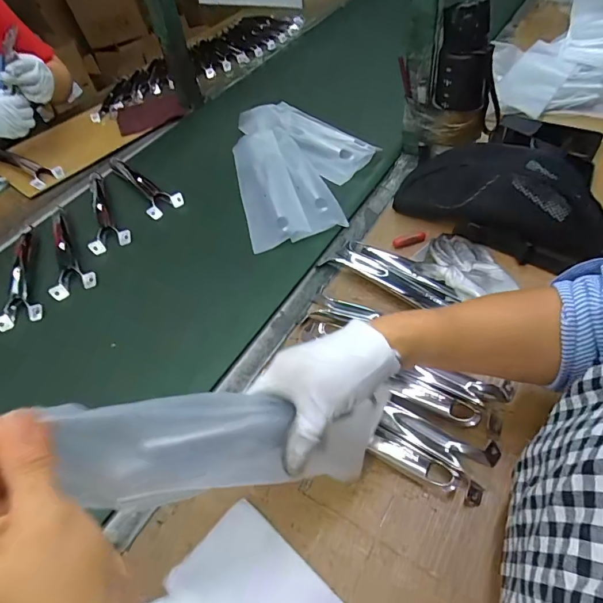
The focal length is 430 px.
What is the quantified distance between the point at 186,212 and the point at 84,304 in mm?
230

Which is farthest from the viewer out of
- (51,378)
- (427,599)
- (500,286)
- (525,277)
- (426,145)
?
(426,145)

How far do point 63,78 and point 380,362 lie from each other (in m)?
1.130

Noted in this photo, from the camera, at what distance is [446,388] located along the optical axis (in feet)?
1.499

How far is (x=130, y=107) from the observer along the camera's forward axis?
1.033 meters

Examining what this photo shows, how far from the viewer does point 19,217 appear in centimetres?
78.9

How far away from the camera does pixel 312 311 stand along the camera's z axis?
56.1 cm

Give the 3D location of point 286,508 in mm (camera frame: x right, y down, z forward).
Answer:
(-14, 198, 409)

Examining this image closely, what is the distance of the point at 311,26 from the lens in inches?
47.78

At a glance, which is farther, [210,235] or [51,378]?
[210,235]

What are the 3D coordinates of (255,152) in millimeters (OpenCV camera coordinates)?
(-86, -275, 793)

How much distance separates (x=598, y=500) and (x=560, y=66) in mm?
889

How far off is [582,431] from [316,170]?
61.1 centimetres

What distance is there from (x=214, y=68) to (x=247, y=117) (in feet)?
1.123

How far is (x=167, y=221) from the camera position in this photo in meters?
0.741

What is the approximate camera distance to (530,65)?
32.38 inches

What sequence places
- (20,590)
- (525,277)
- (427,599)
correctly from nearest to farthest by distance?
1. (20,590)
2. (427,599)
3. (525,277)

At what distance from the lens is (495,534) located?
0.385 meters

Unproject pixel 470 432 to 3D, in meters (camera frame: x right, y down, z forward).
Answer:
(0.172, 0.133, 0.437)

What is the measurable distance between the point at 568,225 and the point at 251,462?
1.624 ft

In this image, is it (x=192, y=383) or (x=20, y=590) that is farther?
(x=192, y=383)

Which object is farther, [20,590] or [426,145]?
[426,145]

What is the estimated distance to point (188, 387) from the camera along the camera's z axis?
0.721 m
